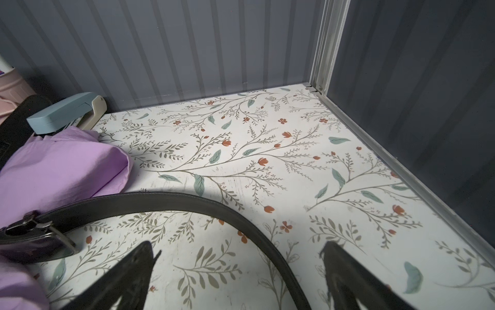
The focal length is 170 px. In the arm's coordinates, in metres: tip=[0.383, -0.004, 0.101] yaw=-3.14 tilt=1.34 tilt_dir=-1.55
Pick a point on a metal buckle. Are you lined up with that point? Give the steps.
Metal buckle: pixel (45, 247)
Spot straight below the gripper: (246, 297)
Gap right in the image ≈ -0.203 m
Gap up in the image ≈ 0.034 m
Image right, in the arm's axes = (cos(yaw), sin(yaw)) = (cos(-3.14), sin(-3.14)) = (-1.000, -0.002)
Image up, in the arm's axes = (-sin(yaw), cos(yaw)) = (0.002, -1.000)
Move = gap right × image right + gap up × image up = -0.203 × (-1.000, -0.002) + 0.034 × (0.002, -1.000) = (0.203, -0.034) m
Target = tip + move = (0.383, -0.004) + (0.203, -0.034) = (0.586, -0.038) m
Distance to move = √(0.203² + (-0.034)²) = 0.206 m
Lined up (within 0.02 m)? 0.206 ≥ 0.02, so no
